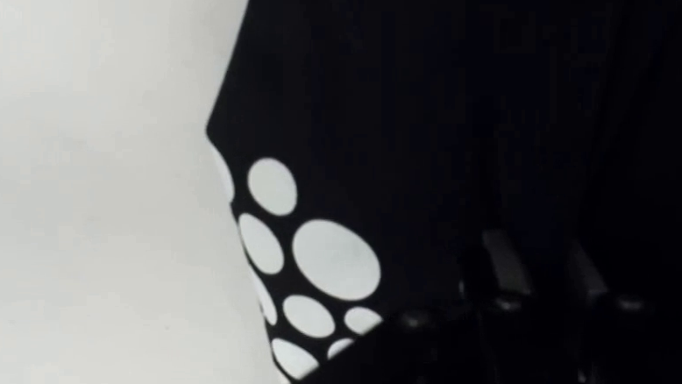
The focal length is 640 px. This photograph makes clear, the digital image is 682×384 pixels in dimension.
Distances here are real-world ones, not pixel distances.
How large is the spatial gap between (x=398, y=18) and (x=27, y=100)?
0.621 feet

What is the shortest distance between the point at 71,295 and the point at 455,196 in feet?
0.741

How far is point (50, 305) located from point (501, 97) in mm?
265

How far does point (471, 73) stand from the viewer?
6.51 inches

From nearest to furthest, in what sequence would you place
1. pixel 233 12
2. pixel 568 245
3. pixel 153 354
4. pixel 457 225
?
pixel 568 245, pixel 457 225, pixel 233 12, pixel 153 354

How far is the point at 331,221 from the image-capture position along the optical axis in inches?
7.87

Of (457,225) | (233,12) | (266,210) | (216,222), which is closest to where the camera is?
(457,225)

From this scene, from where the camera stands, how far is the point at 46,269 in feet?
1.069

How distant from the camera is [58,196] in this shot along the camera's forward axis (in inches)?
11.98

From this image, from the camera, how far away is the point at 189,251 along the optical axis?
0.288 m

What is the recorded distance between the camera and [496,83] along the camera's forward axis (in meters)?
0.163

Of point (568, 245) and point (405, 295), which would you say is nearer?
point (568, 245)

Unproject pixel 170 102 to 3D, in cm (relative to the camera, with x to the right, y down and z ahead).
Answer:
(-6.6, -3.5, 26.3)

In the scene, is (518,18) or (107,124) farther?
(107,124)

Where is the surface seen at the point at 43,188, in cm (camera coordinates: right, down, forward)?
(-13.3, -0.1, 30.6)

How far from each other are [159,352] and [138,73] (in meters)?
0.136

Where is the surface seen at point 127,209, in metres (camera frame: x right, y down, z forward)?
(-0.092, 0.008, 0.292)

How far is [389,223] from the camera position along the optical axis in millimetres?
190

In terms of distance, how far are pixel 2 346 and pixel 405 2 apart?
306 mm

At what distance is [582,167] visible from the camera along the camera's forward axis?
0.508 feet

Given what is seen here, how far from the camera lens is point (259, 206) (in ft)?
0.688

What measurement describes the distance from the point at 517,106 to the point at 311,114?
0.061 m

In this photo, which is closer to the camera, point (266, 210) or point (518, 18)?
point (518, 18)
